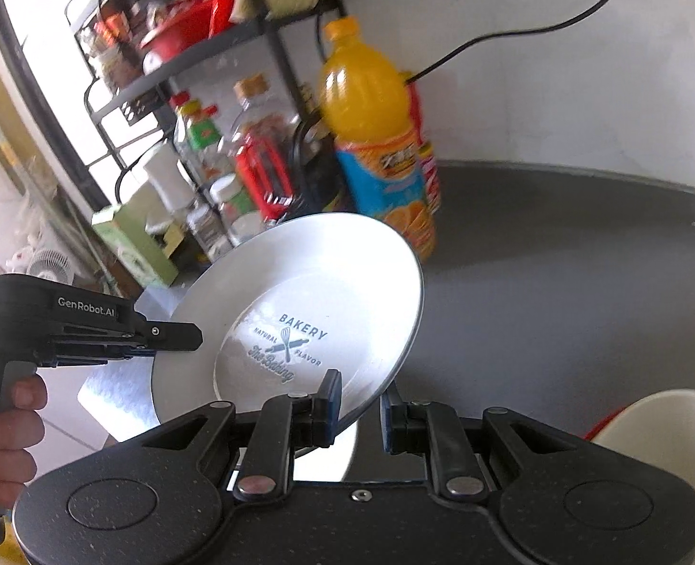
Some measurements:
Q1. Can you tell how far the surface at <604, 210> is from the camera? Give it in mm. A rough figure will do.
A1. 395 millimetres

Q2. Between the surface at <565, 158> and the surface at <351, 124>, which is nearer the lens?
A2. The surface at <351, 124>

Q3. Measure the surface at <565, 158> to the surface at <604, 210>, straight line. Give it in mm. A rough figure will do.
A3. 93 millimetres

